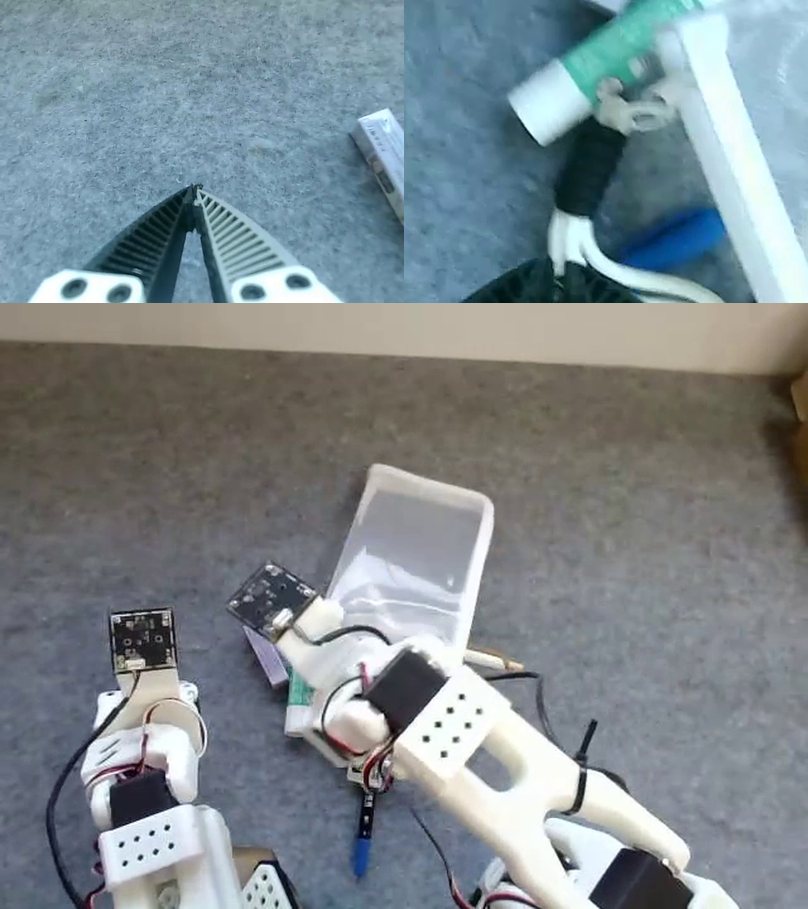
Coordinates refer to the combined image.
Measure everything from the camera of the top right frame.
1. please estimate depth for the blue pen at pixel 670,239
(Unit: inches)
Approx. 8.0 in
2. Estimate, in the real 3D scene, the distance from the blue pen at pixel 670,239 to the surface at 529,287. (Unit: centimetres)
Approx. 9.7 cm
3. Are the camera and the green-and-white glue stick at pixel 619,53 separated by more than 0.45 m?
No
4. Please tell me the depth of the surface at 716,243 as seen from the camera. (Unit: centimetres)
Approx. 21.1 cm
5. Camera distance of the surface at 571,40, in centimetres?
Approx. 20.6 cm
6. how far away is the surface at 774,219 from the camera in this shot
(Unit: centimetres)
Approx. 15.5 cm
